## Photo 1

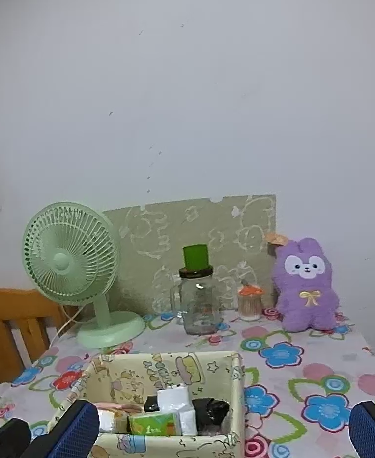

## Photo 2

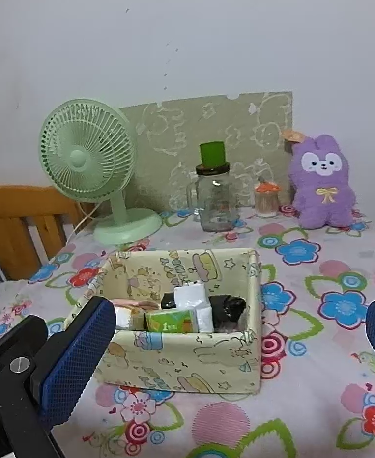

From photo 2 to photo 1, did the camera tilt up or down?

Up.

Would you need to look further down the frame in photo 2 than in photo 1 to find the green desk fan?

No.

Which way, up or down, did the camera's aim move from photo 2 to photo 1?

Up.

